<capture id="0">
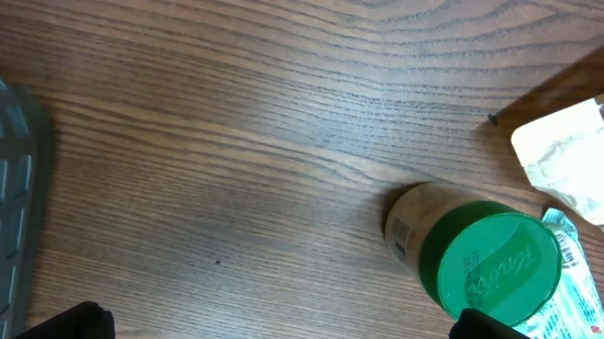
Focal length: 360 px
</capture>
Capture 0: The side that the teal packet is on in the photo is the right.
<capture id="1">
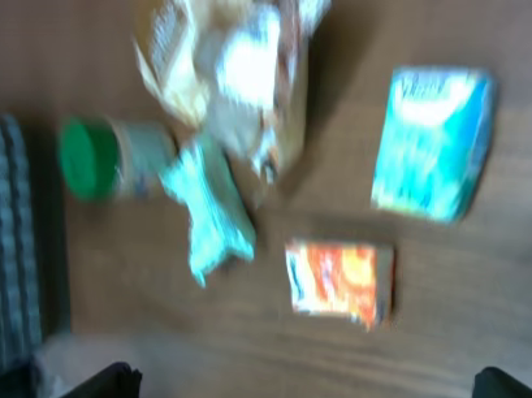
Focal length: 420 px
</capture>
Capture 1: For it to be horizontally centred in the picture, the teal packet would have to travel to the left.
